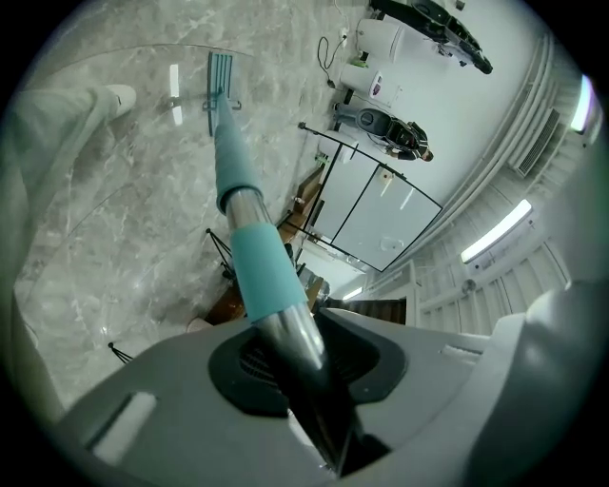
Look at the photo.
Query: Estimate how far from the lens the mop handle located at (250, 248) is. Measure in meters.
Result: 0.08
Query: Compared with the surface at (335, 301), is the surface at (288, 213) closer to the camera?
Result: Yes.
Query: is the surface at (210, 270) closer than 2.2 m to the camera
Result: Yes.
Query: How far apart, point to point, are the mop handle located at (250, 248) and the surface at (288, 213)? Measure in meters.
Result: 2.31
